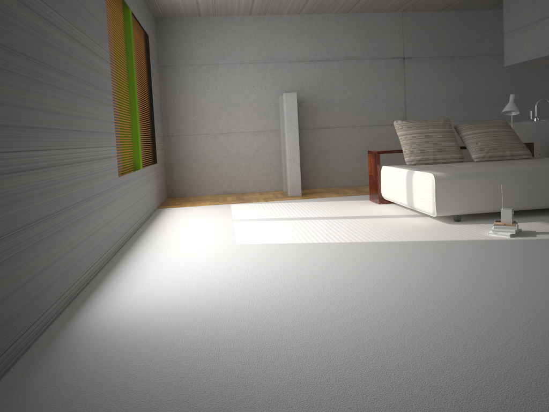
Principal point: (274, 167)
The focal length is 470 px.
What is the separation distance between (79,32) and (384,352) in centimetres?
300

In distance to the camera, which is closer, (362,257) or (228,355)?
(228,355)

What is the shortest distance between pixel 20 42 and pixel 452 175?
3.98 m

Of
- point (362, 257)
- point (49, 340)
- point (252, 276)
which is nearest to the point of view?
point (49, 340)

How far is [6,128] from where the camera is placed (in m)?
2.21

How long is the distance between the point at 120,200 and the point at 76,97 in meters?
1.47

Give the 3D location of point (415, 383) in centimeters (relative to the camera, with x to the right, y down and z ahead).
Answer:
(54, 83, 181)

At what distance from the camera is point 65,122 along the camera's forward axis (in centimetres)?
305

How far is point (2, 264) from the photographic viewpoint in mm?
2090

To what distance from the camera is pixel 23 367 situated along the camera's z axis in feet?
6.96

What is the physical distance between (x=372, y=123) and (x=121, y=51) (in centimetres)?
489

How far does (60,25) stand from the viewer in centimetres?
307

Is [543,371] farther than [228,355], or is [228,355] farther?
[228,355]

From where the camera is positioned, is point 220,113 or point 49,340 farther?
point 220,113

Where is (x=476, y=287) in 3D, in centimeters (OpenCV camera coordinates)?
(122, 72, 287)

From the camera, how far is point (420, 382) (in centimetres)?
182

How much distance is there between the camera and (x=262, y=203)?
704 cm

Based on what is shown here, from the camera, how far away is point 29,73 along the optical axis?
251cm

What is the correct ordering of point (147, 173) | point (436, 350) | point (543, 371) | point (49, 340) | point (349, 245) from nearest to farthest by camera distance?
point (543, 371) → point (436, 350) → point (49, 340) → point (349, 245) → point (147, 173)

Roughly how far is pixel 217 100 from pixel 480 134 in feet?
14.4

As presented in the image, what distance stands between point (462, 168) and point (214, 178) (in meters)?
4.54

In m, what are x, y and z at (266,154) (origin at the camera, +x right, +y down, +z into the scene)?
(-0.15, -0.24, 8.57)

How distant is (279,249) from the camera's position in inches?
161
